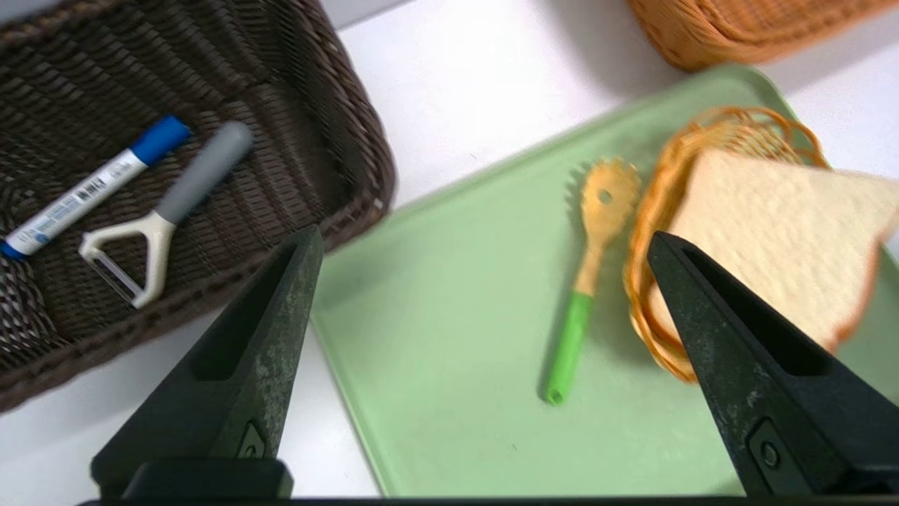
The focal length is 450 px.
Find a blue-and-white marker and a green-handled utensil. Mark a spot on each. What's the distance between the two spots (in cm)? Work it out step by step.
Blue-and-white marker: at (166, 134), depth ≈ 32.9 cm
Green-handled utensil: at (613, 181), depth ≈ 32.8 cm
Gap across the image ≈ 32.8 cm
Depth gap = 32.9 − 32.8 = 0.1 cm
Total distance = √(gap across the image² + depth gap²) = √(32.8² + 0.1²) = 32.8 cm
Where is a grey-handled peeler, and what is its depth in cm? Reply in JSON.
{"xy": [229, 145], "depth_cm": 32.1}
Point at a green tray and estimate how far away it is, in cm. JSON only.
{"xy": [441, 296], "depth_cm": 32.5}
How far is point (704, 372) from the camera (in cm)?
9.6
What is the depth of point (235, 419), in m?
0.070
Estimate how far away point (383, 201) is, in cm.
23.6
